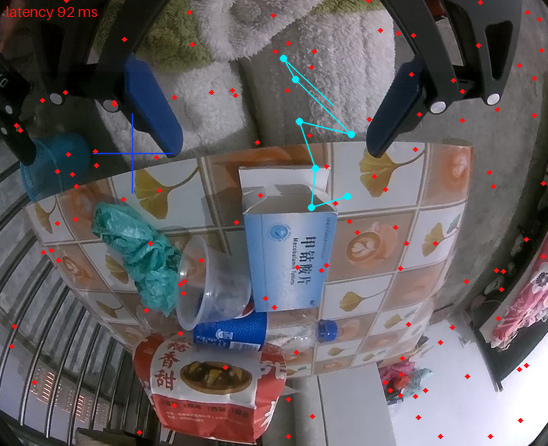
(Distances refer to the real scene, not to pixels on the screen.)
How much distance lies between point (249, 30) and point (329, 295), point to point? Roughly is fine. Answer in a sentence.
In the real scene, point (249, 30) and point (329, 295) are separated by 11 in, point to point.
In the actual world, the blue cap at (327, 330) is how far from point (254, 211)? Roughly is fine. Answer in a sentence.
Taking depth into account, the blue cap at (327, 330) and point (254, 211) are 8 in apart.
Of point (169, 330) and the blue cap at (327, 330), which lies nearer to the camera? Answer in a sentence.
Between point (169, 330) and the blue cap at (327, 330), the lens is nearest to point (169, 330).
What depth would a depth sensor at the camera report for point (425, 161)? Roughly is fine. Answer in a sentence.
Measured from the camera, point (425, 161) is 7 in away.
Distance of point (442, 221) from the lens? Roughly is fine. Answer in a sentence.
The range from the camera to point (442, 221) is 9 in.
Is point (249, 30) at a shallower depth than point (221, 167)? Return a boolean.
true
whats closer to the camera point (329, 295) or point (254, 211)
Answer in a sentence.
From the camera's viewpoint, the closer of point (329, 295) and point (254, 211) is point (254, 211).
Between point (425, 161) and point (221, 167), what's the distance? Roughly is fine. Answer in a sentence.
Point (425, 161) and point (221, 167) are 7 in apart.
